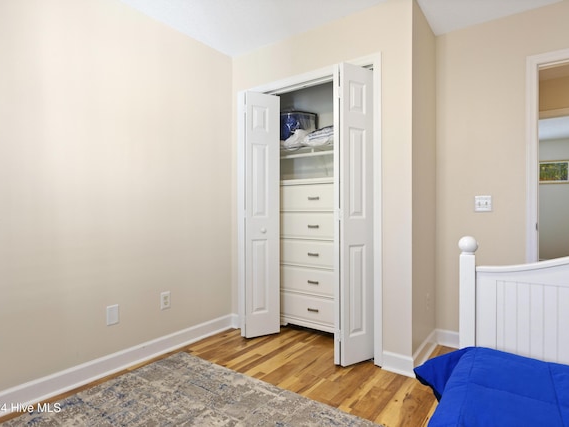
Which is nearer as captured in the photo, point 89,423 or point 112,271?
point 89,423

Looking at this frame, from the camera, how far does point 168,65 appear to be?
8.55 ft

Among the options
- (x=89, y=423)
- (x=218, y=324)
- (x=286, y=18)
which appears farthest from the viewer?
(x=218, y=324)

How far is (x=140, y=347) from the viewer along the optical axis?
2414 mm

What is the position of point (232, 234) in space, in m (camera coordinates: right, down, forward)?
(-0.47, 0.19, 3.11)

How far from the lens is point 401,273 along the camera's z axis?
224 centimetres

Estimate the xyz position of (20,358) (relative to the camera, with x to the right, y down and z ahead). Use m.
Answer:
(-1.41, 0.77, 1.86)

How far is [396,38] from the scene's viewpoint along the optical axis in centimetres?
225

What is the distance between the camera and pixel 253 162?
2.88 meters

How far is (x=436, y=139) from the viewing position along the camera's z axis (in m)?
2.73

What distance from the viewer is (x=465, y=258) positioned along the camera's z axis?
4.43ft

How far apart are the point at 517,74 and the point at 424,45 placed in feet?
2.29

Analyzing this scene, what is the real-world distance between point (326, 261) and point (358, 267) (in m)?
0.52

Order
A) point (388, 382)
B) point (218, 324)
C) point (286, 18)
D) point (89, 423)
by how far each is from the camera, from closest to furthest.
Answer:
1. point (89, 423)
2. point (388, 382)
3. point (286, 18)
4. point (218, 324)

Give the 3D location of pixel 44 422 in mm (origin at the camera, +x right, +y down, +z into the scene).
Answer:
(-1176, 1025, 1705)

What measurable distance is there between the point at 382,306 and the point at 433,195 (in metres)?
0.99

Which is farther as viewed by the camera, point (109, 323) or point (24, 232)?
point (109, 323)

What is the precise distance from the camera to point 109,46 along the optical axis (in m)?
2.25

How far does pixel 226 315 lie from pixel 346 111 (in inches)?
79.2

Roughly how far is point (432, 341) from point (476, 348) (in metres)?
1.48

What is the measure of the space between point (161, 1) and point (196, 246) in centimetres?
176

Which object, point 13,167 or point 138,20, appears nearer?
point 13,167

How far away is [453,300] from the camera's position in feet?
8.69
